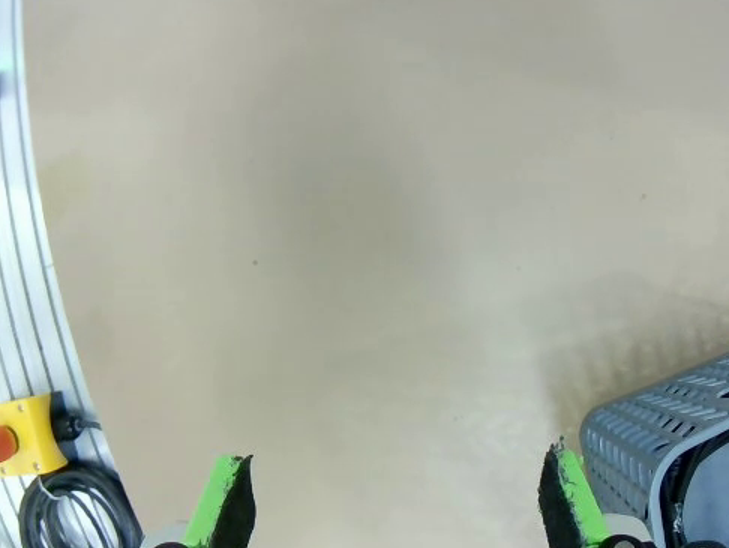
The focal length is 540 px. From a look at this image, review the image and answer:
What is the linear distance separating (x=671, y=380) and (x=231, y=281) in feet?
0.95

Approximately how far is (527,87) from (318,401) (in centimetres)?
24.0

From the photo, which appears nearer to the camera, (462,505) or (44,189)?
(462,505)

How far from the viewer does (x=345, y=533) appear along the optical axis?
1.063ft

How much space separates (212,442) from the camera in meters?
0.33

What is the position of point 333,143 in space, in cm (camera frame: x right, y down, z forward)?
(-2.0, -8.2, 33.3)

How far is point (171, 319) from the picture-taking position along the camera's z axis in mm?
335

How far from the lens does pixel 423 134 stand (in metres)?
0.33

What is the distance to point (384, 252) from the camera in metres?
0.33

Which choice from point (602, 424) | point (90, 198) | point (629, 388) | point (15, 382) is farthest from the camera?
point (15, 382)

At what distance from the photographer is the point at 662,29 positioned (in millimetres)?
325

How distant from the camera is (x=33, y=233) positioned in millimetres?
491

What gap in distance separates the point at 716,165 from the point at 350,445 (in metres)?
0.32

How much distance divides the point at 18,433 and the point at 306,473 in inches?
12.32

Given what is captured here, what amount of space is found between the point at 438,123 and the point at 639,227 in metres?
0.15

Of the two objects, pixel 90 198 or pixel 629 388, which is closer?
pixel 629 388

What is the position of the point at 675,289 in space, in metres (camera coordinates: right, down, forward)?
(0.205, 0.007, 0.319)

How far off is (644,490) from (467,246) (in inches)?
7.00

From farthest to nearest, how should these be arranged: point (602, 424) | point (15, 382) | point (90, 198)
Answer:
point (15, 382) > point (90, 198) > point (602, 424)

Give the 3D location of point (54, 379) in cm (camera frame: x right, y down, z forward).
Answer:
(-31.9, 10.1, 48.7)

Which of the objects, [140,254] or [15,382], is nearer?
[140,254]

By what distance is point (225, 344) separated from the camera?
33.2 centimetres

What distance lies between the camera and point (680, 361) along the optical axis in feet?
1.04
